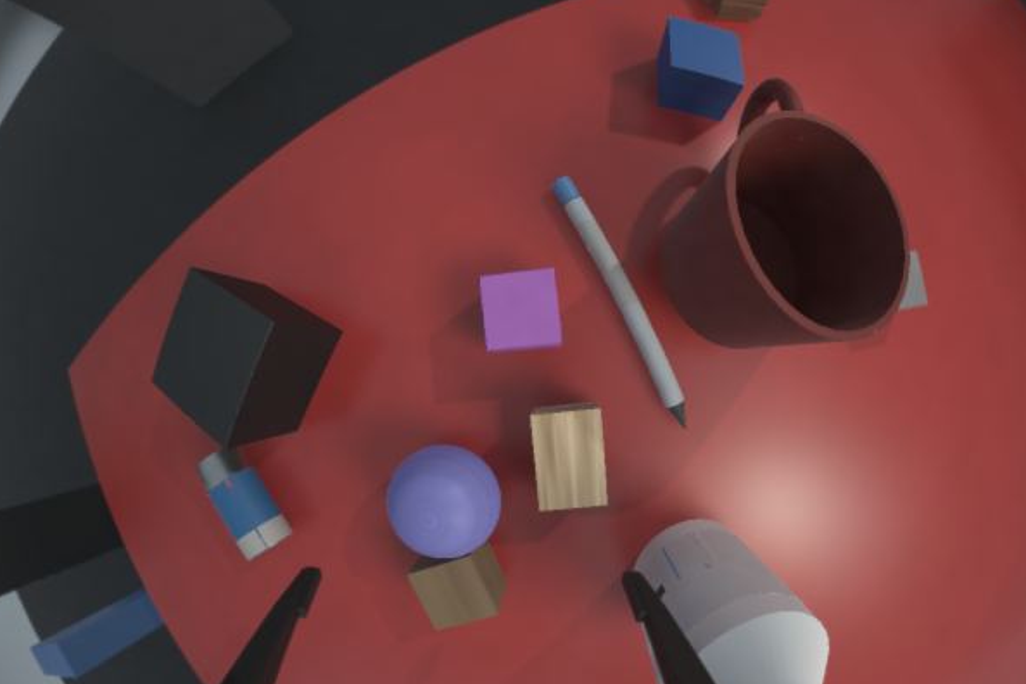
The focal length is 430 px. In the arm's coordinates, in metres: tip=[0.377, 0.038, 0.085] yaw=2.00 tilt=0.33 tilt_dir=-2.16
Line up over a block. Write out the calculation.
Block: pixel (569, 456)
Where the gripper would land: (506, 491)
Offset right in the image ~ 0.029 m
Offset up in the image ~ 0.026 m
Image right, in the arm's axes = (cos(yaw), sin(yaw)) = (cos(2.00), sin(2.00)) = (-0.416, 0.909)
Image up, in the arm's axes = (-sin(yaw), cos(yaw)) = (-0.909, -0.416)
Move = offset right * image right + offset up * image up = 0.029 * (-0.416, 0.909) + 0.026 * (-0.909, -0.416) = (-0.036, 0.016) m
New position = tip + move = (0.377, 0.038) + (-0.036, 0.016) = (0.341, 0.054) m
Length of the move = sqrt((-0.036)**2 + 0.016**2) = 0.039 m
Lined up to begin with (within 0.02 m)? 0.039 >= 0.02, so no
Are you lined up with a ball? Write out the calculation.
Ball: pixel (443, 501)
Where the gripper would land: (506, 491)
Offset right in the image ~ -0.020 m
Offset up in the image ~ 0.010 m, ignoring height (the point only appears below the landing spot because of the viewpoint)
Image right, in the arm's axes = (cos(yaw), sin(yaw)) = (cos(2.00), sin(2.00)) = (-0.416, 0.909)
Image up, in the arm's axes = (-sin(yaw), cos(yaw)) = (-0.909, -0.416)
Move = offset right * image right + offset up * image up = -0.020 * (-0.416, 0.909) + 0.010 * (-0.909, -0.416) = (-0.001, -0.022) m
New position = tip + move = (0.377, 0.038) + (-0.001, -0.022) = (0.376, 0.016) m
Length of the move = sqrt((-0.001)**2 + (-0.022)**2) = 0.022 m
Lined up (within 0.02 m)? 0.022 >= 0.02, so no
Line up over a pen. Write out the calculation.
Pen: pixel (622, 296)
Where the gripper would land: (506, 491)
Offset right in the image ~ 0.052 m
Offset up in the image ~ 0.095 m
Image right, in the arm's axes = (cos(yaw), sin(yaw)) = (cos(2.00), sin(2.00)) = (-0.416, 0.909)
Image up, in the arm's axes = (-sin(yaw), cos(yaw)) = (-0.909, -0.416)
Move = offset right * image right + offset up * image up = 0.052 * (-0.416, 0.909) + 0.095 * (-0.909, -0.416) = (-0.108, 0.008) m
New position = tip + move = (0.377, 0.038) + (-0.108, 0.008) = (0.269, 0.046) m
Length of the move = sqrt((-0.108)**2 + 0.008**2) = 0.108 m
Lined up to begin with (within 0.02 m)? 0.108 >= 0.02, so no
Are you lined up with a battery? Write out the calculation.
Battery: pixel (242, 501)
Where the gripper would land: (506, 491)
Offset right in the image ~ -0.140 m
Offset up in the image ~ -0.012 m
Image right, in the arm's axes = (cos(yaw), sin(yaw)) = (cos(2.00), sin(2.00)) = (-0.416, 0.909)
Image up, in the arm's axes = (-sin(yaw), cos(yaw)) = (-0.909, -0.416)
Move = offset right * image right + offset up * image up = -0.140 * (-0.416, 0.909) + (-0.012) * (-0.909, -0.416) = (0.069, -0.122) m
New position = tip + move = (0.377, 0.038) + (0.069, -0.122) = (0.446, -0.084) m
Length of the move = sqrt(0.069**2 + (-0.122)**2) = 0.140 m
Lined up (within 0.02 m)? 0.140 >= 0.02, so no
